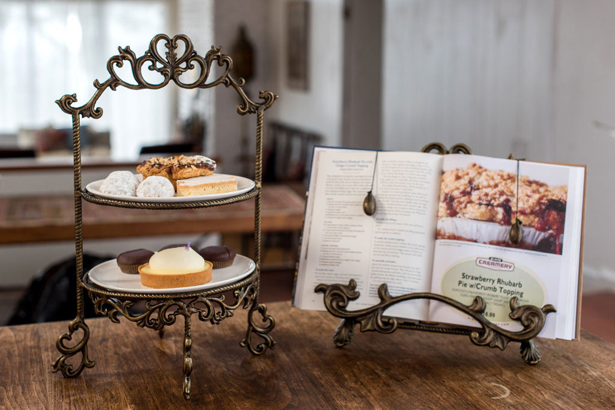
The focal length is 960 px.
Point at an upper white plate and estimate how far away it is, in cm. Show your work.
Position in the image: (240, 189)
Edge pixels: (89, 192), (251, 189)
Size in pixels = sqrt((251 - 89)^2 + (192 - 189)^2) = 162 px
True size: about 23.4 cm
Depth = focal length * true size / size in pixels = 960 * 23.4 / 162 = 138.7 cm
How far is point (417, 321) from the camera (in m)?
1.46
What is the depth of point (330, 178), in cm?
148.2
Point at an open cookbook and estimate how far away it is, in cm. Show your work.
Position in the image: (445, 233)
Edge pixels: (305, 219), (581, 248)
Size in pixels = sqrt((581 - 305)^2 + (248 - 219)^2) = 278 px
True size: about 41.1 cm
Depth = focal length * true size / size in pixels = 960 * 41.1 / 278 = 141.9 cm
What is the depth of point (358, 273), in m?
1.45
